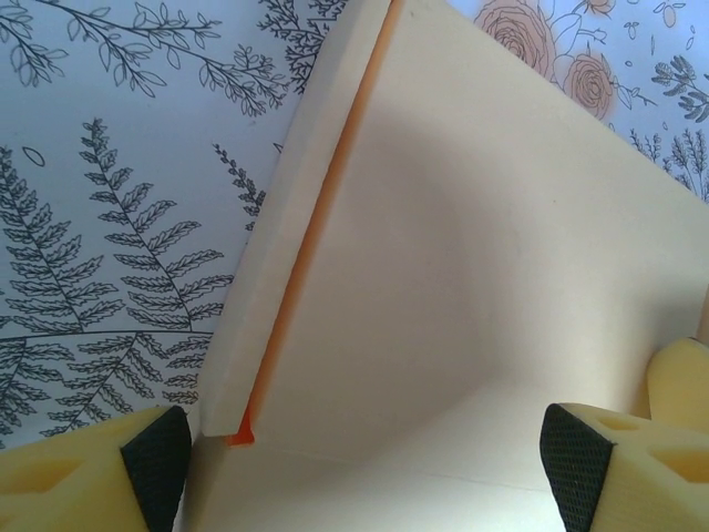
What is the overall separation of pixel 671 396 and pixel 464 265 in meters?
0.076

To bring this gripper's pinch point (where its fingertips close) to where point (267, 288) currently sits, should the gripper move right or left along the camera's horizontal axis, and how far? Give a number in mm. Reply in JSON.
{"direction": "left", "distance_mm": 20}

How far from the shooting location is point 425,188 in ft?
0.314

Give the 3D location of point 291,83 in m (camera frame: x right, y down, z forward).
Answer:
(-0.019, -0.052, 0.123)

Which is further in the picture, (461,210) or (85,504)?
(461,210)

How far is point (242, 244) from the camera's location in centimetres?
11.9

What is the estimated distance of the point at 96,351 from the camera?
4.15 inches

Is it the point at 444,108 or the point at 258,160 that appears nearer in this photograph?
the point at 444,108

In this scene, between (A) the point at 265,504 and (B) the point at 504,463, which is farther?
(B) the point at 504,463

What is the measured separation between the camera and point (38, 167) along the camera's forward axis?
0.099 m

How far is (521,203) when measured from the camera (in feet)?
0.354

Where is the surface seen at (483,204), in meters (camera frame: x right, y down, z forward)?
(0.030, -0.015, 0.103)

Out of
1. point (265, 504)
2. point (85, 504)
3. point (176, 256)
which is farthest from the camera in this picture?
point (176, 256)

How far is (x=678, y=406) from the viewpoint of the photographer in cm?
11.8

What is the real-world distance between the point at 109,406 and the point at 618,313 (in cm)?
14.3

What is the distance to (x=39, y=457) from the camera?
0.070 metres

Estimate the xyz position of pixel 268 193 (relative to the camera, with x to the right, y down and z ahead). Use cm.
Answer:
(-2.4, -2.0, 11.7)

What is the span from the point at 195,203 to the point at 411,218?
58mm

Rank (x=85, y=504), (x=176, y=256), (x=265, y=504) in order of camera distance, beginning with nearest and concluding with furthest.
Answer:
(x=85, y=504) < (x=265, y=504) < (x=176, y=256)

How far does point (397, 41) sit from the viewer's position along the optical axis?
0.091 metres

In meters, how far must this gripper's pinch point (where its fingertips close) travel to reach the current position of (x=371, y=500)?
0.022

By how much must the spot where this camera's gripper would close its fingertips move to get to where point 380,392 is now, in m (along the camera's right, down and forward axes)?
(0.003, -0.006, 0.002)

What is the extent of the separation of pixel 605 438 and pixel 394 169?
63 mm

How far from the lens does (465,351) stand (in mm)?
105

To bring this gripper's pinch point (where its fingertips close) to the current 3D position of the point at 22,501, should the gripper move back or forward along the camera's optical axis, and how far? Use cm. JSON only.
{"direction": "back", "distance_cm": 3.5}

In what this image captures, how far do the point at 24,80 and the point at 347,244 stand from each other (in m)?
0.083

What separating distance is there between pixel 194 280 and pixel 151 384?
0.029m
